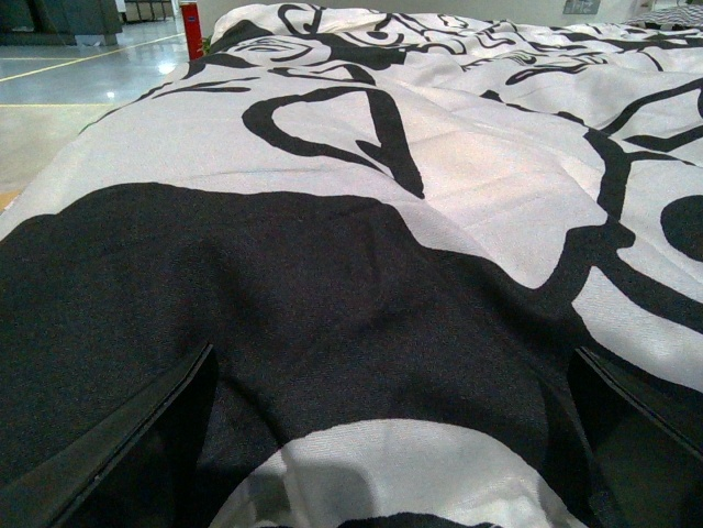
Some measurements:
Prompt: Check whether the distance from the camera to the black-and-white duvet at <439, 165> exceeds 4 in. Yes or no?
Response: Yes

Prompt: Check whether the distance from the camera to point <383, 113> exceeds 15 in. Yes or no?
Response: No

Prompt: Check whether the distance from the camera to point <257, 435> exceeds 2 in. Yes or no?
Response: Yes

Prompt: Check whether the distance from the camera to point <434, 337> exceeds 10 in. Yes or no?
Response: No

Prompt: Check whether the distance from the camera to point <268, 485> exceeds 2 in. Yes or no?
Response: Yes

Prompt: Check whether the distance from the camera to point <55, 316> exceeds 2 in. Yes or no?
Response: Yes

